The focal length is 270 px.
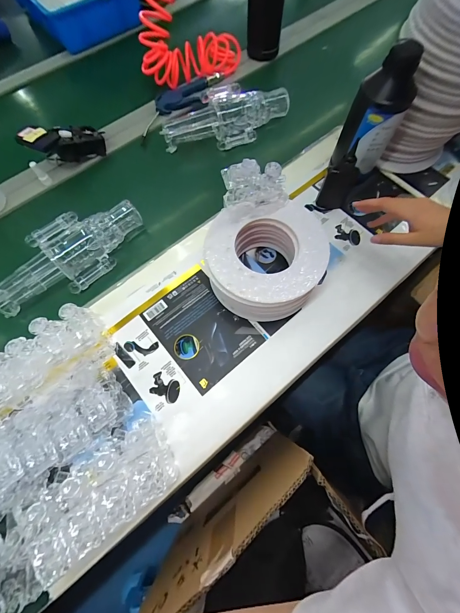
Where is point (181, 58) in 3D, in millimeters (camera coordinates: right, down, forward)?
(-120, -615, 669)

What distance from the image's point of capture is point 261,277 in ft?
1.348

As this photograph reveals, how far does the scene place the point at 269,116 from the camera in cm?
62.9

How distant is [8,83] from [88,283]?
718 mm

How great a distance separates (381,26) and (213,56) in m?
0.570

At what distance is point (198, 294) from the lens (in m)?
0.497

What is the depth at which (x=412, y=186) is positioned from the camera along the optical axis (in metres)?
0.571

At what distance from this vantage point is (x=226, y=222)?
1.463ft

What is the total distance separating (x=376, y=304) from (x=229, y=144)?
0.473 metres

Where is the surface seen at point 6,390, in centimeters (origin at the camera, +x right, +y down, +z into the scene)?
(-31.0, 11.7, 37.4)

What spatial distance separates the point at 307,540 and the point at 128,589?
981 millimetres

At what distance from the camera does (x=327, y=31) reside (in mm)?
744

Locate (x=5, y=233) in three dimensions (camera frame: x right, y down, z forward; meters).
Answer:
(-0.509, -0.165, 0.612)

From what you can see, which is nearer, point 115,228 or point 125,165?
point 115,228

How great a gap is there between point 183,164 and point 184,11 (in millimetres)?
596

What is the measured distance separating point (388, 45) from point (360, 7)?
0.588 feet

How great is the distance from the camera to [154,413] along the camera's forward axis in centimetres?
43.1

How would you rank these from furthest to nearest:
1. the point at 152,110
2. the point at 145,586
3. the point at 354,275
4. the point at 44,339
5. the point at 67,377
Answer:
the point at 145,586 → the point at 152,110 → the point at 354,275 → the point at 67,377 → the point at 44,339

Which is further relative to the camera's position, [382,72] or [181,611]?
[382,72]

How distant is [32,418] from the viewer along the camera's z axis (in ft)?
1.214

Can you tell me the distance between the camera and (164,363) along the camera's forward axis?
458 millimetres

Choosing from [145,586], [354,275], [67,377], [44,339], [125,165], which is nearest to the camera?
[44,339]

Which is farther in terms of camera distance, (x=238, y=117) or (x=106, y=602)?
(x=106, y=602)
